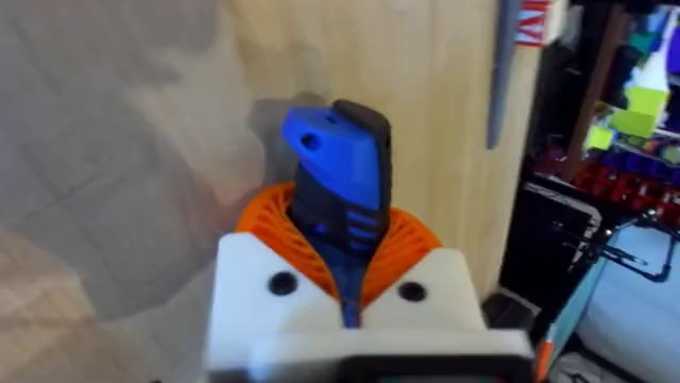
1. Is the distance from the camera to the screwdriver at (339, 175) smaller than the distance from the camera to pixel (131, 171)? (Y/N)
N.
2. Is it the case that pixel (216, 89) lies farther from the camera than pixel (560, 20)? (Y/N)
N.
3. Pick the farther one: pixel (35, 125) or pixel (182, 164). Use a full sentence.
Between pixel (35, 125) and pixel (182, 164), the one lying at greater depth is pixel (182, 164).
4. Depth-wise, which is further back, pixel (63, 186) or pixel (240, 160)? Use a full sentence.
From the camera's viewpoint, the farther of pixel (63, 186) and pixel (240, 160) is pixel (240, 160).
5. Give an estimate of the distance between the screwdriver at (339, 175) and pixel (240, 160). Use a full sentence.
Taking depth into account, the screwdriver at (339, 175) and pixel (240, 160) are 4.4 centimetres apart.
